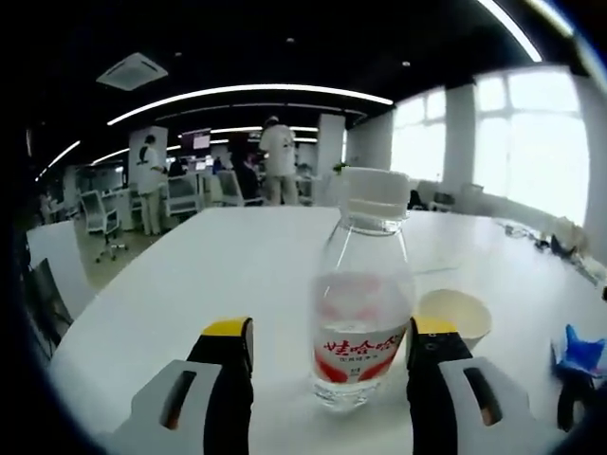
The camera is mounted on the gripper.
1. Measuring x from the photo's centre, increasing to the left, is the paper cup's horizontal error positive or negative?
Negative
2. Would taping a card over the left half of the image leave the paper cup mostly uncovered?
Yes
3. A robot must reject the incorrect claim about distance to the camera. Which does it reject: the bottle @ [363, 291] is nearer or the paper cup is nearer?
The paper cup is nearer
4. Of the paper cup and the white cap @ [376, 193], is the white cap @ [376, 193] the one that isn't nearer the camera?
No
